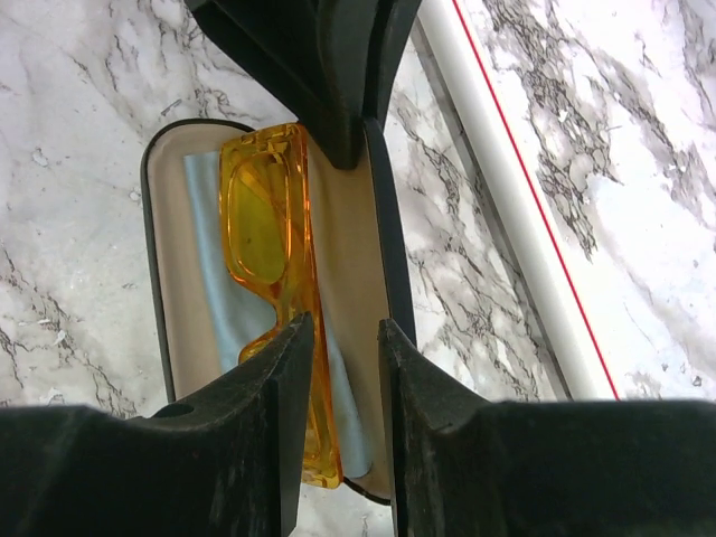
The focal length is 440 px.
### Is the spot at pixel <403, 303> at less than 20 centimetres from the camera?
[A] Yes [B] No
A

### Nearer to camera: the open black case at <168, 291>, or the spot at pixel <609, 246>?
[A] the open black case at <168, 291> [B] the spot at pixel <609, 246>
A

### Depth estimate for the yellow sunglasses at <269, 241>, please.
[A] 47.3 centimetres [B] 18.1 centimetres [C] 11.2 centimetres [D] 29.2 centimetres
B

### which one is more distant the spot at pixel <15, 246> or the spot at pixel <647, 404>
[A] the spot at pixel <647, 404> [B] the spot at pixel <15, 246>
B

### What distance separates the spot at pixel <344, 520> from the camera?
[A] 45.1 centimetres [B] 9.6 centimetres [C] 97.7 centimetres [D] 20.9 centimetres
D

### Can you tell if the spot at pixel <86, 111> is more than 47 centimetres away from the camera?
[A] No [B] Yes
A

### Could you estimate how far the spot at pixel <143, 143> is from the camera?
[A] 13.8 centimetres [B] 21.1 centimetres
B

